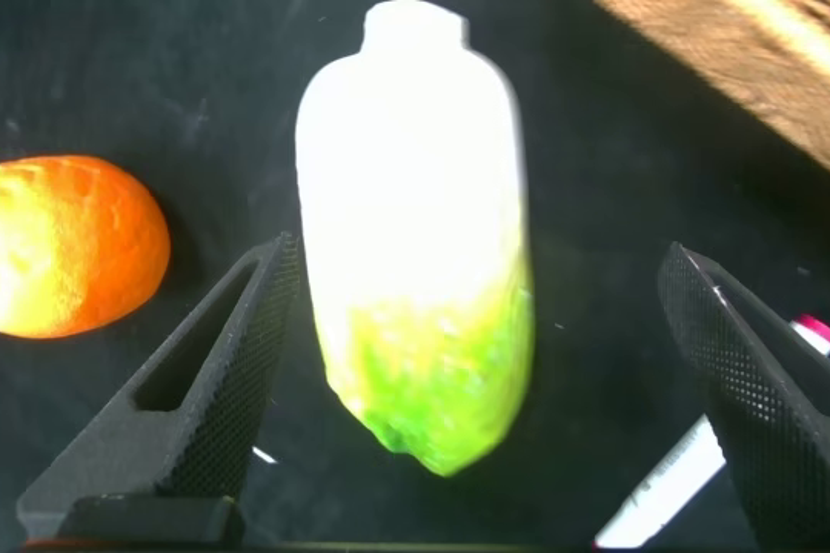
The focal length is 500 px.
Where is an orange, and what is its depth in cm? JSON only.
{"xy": [60, 229], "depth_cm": 17.4}
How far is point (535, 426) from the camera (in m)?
0.24
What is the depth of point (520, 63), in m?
0.20
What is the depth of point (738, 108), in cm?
19.4
